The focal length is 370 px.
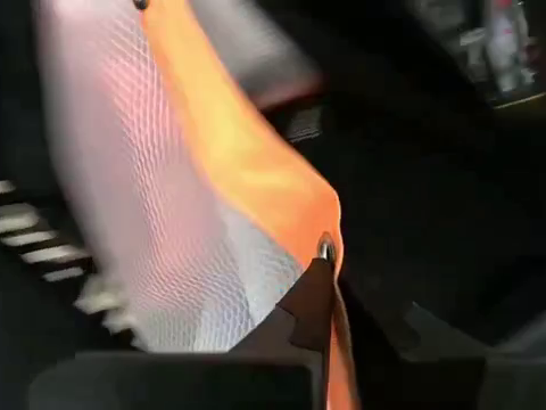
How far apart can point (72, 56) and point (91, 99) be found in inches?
0.92

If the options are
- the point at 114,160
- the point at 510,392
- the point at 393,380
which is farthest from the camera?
the point at 114,160

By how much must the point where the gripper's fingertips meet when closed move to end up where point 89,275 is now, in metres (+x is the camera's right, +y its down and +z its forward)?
(-0.119, 0.019, 0.102)

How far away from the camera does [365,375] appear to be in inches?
2.92

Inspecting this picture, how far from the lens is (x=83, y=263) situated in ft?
0.686

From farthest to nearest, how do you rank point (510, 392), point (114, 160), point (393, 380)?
point (114, 160)
point (393, 380)
point (510, 392)

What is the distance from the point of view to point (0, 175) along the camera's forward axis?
0.196m

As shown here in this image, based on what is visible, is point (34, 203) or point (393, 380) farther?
point (34, 203)

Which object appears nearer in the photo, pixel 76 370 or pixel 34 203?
pixel 76 370

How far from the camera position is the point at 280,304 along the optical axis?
2.93 inches

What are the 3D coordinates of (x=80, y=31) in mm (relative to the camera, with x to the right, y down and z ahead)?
(-96, -87, 190)

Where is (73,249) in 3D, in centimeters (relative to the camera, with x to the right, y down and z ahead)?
(-10.9, 2.5, 20.8)

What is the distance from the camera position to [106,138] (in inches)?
7.73

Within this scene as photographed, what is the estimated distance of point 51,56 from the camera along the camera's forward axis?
197 mm

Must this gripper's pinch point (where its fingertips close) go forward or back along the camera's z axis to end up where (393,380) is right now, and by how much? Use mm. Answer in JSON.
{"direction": "back", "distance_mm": 49}

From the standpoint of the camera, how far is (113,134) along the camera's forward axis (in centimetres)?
19.5

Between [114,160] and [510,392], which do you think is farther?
[114,160]

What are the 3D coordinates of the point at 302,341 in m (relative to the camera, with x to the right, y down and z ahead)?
(0.005, 0.022, 0.060)

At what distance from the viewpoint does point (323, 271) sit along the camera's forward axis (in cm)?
9.2

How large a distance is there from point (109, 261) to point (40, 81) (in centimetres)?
10.2

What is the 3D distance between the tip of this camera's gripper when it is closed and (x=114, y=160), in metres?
0.140

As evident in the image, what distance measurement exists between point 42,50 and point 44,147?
0.163ft

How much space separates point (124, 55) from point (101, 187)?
0.069 m

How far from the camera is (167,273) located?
19.5 cm

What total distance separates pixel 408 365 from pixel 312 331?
0.65 inches

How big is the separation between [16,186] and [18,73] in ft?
0.198
